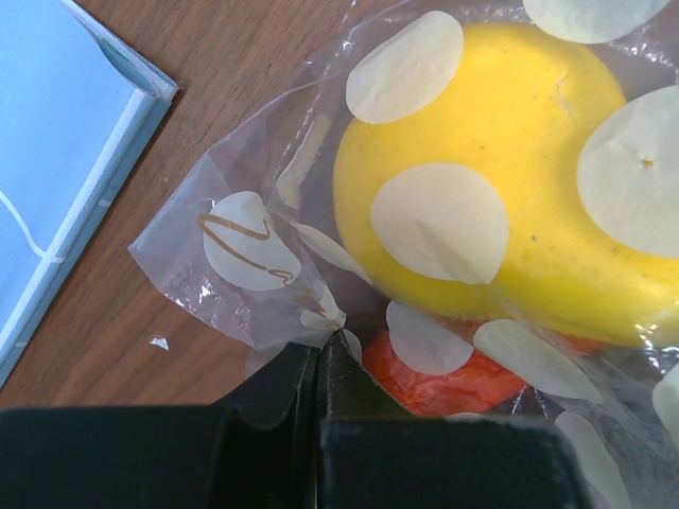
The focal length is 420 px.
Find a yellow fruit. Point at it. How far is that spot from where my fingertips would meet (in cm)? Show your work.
Where the fingertips would meet: at (323, 326), depth ≈ 14.8 cm
Yellow fruit: at (528, 94), depth ≈ 8.3 cm
Forward = object depth - fingertip depth = 8.3 - 14.8 = -6.5 cm
Right of the fingertips ≈ 4.5 cm
Down from the fingertips ≈ -5.7 cm
Distance = √(forward² + right² + down²) = √((-6.5)² + 4.5² + (-5.7)²) = 9.7 cm
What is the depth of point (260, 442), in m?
0.043
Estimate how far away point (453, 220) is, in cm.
8.7
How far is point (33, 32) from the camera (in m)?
0.126
